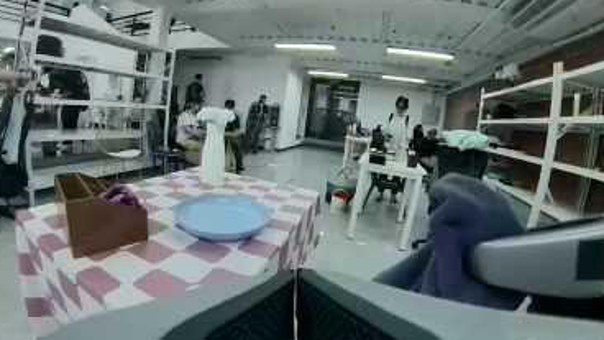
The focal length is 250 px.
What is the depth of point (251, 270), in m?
0.45
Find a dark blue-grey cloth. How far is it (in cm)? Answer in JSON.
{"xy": [470, 212], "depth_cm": 12.8}
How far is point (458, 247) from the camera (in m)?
0.13
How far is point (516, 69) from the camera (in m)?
2.55
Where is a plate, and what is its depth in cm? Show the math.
Position in the image: (210, 219)
Opposite edges: (176, 218), (269, 218)
Span in the image = 269 - 176 = 93 px
Physical span ~ 24.4 cm
Distance = focal length * physical span / span in the image = 250 * 24.4 / 93 = 65.6 cm
